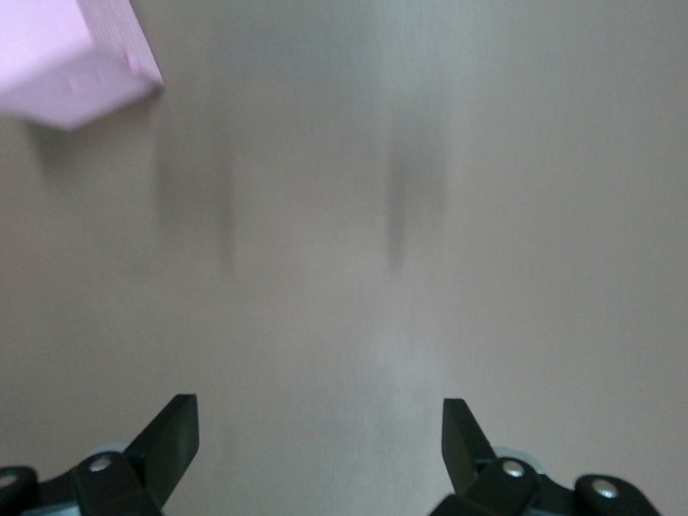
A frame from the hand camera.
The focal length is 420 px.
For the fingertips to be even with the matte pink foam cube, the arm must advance two centimetres.
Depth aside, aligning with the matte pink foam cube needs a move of ten centimetres to the left and fifteen centimetres up.
